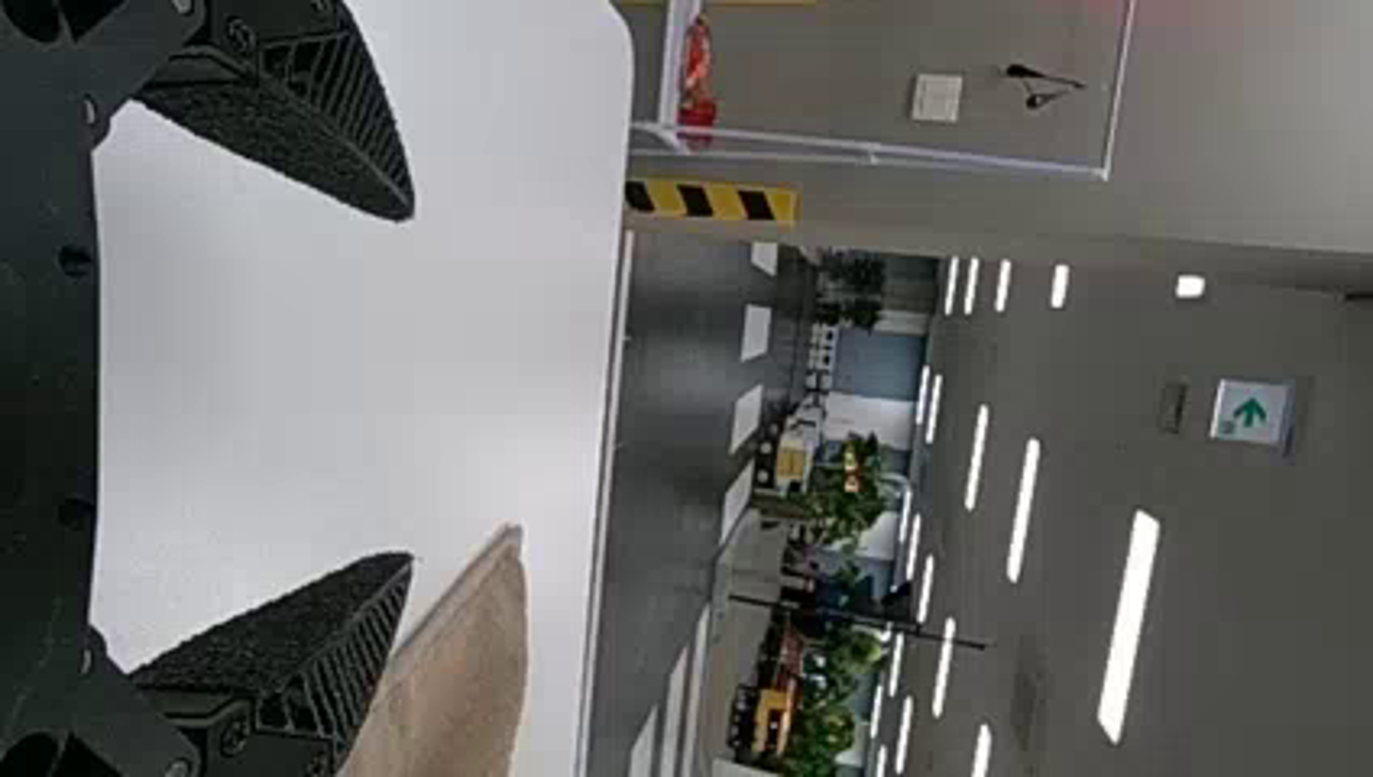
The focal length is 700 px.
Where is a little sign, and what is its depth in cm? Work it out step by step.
Position in the image: (1251, 416)
Opposite edges: (1248, 443), (1255, 385)
Size in the image = √((1255 - 1248)² + (443 - 385)²) = 58 px
True size ≈ 22.3 cm
Depth = focal length · true size / size in the image = 700 · 22.3 / 58 = 269.1 cm
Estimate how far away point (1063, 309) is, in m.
5.869
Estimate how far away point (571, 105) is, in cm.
51.5
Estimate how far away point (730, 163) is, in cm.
211.4
